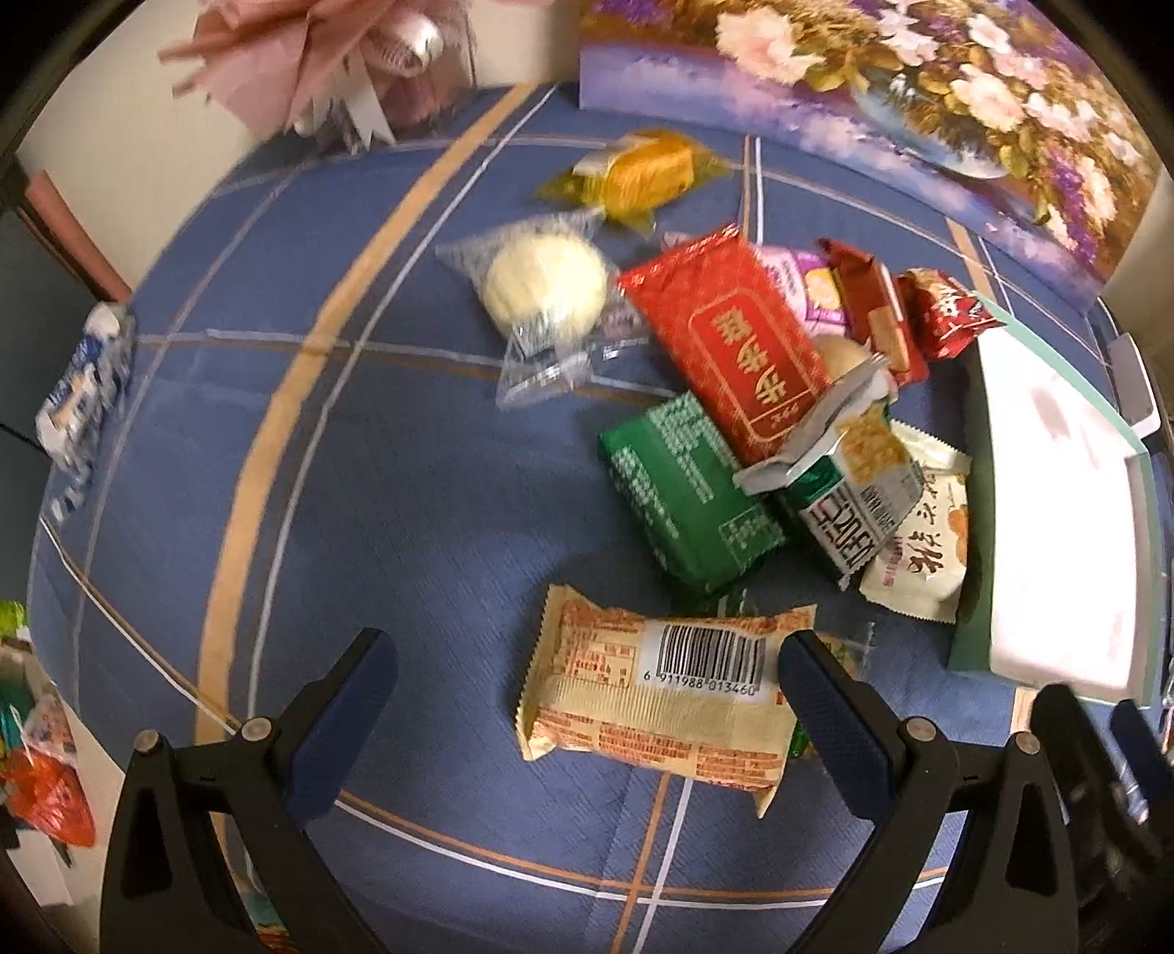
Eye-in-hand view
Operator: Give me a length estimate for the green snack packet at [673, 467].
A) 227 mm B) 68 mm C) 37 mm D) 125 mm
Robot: B
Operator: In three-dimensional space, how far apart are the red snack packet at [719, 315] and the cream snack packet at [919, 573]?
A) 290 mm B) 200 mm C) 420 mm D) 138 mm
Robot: D
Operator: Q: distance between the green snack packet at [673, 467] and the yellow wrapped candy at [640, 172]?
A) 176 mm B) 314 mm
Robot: A
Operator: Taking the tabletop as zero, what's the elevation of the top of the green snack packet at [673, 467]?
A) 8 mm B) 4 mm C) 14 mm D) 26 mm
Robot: D
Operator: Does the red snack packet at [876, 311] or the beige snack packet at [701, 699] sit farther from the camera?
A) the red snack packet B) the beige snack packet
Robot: A
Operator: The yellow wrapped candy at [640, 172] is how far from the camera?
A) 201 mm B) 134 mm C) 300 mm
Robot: A
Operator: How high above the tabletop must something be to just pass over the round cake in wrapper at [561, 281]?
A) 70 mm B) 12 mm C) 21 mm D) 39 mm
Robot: D
